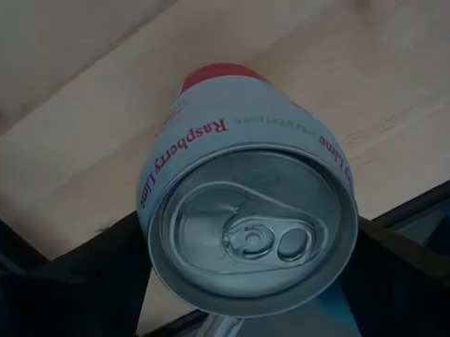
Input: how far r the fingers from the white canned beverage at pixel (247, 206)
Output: Looks like 34 mm.
